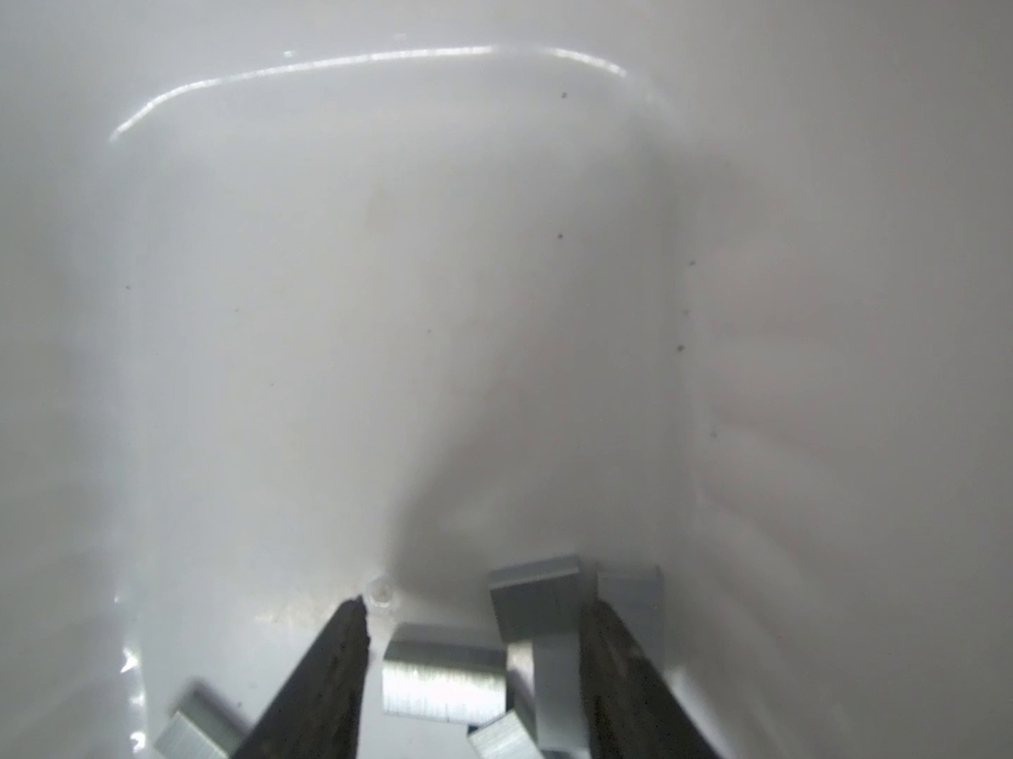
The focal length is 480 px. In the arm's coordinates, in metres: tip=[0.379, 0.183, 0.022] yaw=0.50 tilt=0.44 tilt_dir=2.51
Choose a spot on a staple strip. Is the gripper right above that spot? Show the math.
Staple strip: at (440, 680)
Going straight down, the gripper lands at: (470, 594)
Offset right in the image ≈ -0.005 m
Offset up in the image ≈ -0.018 m
Image right, in the arm's axes = (cos(yaw), sin(yaw)) = (cos(0.50), sin(0.50)) = (0.878, 0.479)
Image up, in the arm's axes = (-sin(yaw), cos(yaw)) = (-0.479, 0.878)
Move = offset right × image right + offset up × image up = -0.005 × (0.878, 0.479) + (-0.018) × (-0.479, 0.878) = (0.004, -0.018) m
Goal = tip + move = (0.379, 0.183) + (0.004, -0.018) = (0.383, 0.165) m
Distance to move = √(0.004² + (-0.018)²) = 0.018 m
Lined up (within 0.02 m)? 0.018 < 0.02, so yes
